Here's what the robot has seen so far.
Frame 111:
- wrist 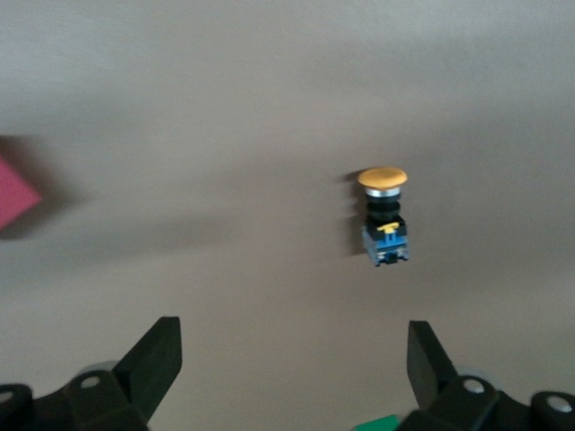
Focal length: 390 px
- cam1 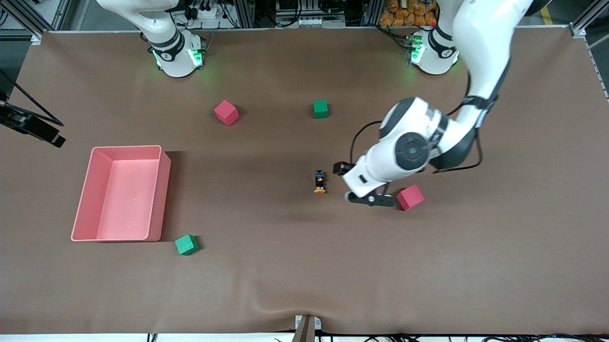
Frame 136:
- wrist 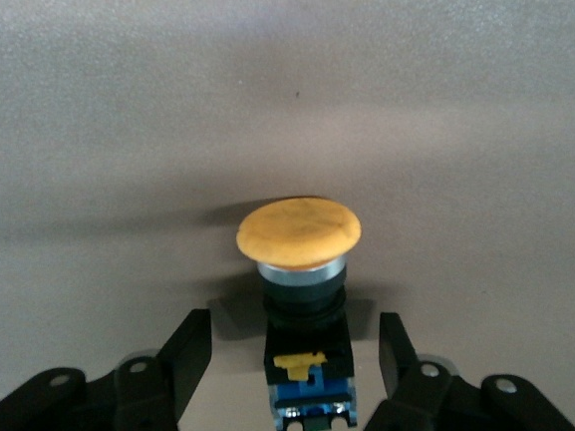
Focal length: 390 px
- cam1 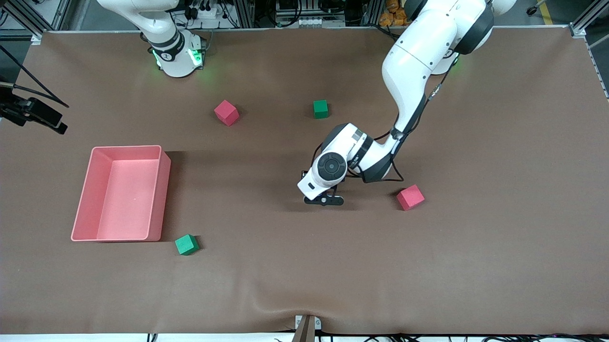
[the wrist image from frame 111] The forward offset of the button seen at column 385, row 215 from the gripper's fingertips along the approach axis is 15 centimetres.
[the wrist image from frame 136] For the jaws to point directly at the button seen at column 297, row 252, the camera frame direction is up.
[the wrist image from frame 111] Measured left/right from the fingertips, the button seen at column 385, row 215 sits 6 centimetres to the right.
